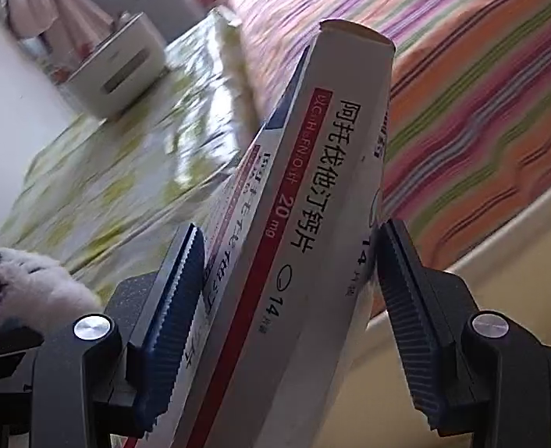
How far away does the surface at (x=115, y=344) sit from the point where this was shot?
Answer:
7.9 cm
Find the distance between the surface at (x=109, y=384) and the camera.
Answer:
7.3 cm
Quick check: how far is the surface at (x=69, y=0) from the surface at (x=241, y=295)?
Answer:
199.6 cm
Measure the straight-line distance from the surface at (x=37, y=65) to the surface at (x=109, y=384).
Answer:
194.6 cm
